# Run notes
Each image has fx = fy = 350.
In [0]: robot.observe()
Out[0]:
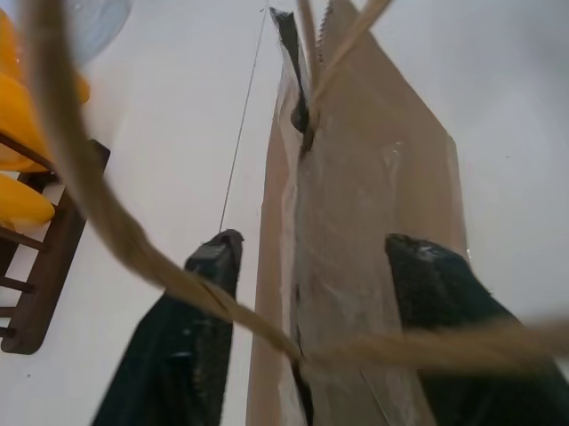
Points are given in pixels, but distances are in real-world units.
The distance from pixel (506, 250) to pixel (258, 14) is 0.338 m.
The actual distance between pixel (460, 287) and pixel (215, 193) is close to 0.237 m.
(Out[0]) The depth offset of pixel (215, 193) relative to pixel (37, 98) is 0.203 m.
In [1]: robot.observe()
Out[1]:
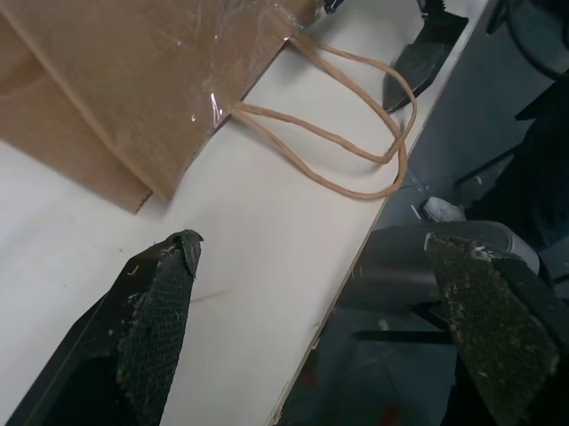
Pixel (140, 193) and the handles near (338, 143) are 0.101 m apart.
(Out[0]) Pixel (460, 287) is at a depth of 0.069 m.
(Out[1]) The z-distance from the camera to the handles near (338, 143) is 0.184 m.
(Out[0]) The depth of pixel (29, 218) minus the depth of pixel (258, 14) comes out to -0.053 m.
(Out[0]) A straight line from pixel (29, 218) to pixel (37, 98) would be 0.298 m long.
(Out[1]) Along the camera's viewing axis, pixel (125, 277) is 0.073 m out.
